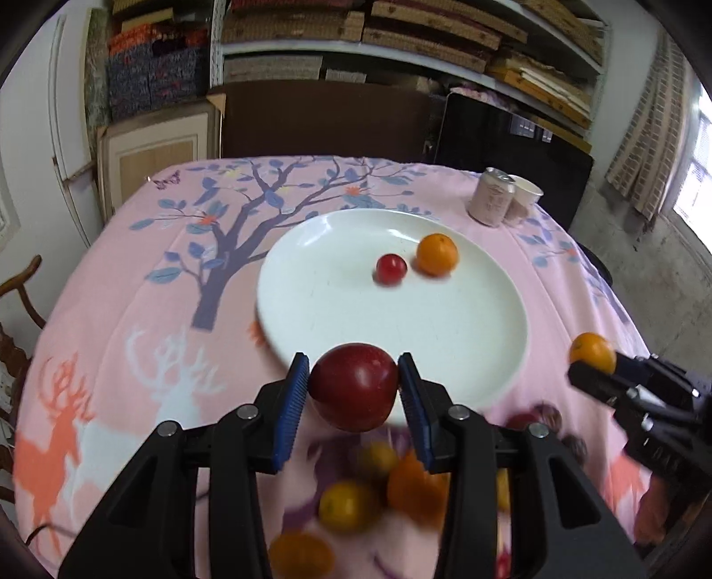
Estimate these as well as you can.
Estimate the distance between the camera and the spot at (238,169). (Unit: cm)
43.6 cm
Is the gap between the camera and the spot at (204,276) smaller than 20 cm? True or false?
false
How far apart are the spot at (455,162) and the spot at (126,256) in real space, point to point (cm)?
112.9 cm
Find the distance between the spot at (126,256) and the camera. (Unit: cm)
25.3 cm
